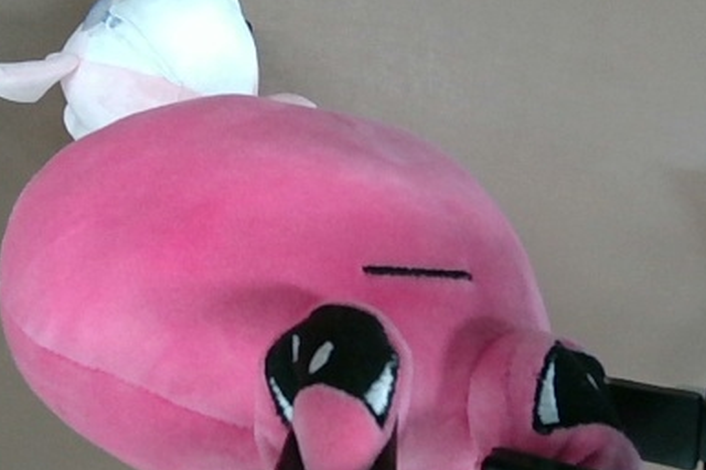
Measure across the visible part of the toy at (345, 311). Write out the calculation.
True size ≈ 11.9 cm
Edges: (81, 432), (515, 234)
Apparent size = √((515 - 81)² + (432 - 234)²) = 477 px
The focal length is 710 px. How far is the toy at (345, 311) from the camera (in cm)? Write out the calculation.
Distance from the camera = focal length × true size / apparent size = 710 × 11.9 / 477 = 17.7 cm
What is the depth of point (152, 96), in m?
0.347
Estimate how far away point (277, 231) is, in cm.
17.1
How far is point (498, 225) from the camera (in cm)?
19.1
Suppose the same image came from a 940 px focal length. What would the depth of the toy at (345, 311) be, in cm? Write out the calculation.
Distance from the camera = focal length × true size / apparent size = 940 × 11.9 / 477 = 23.5 cm
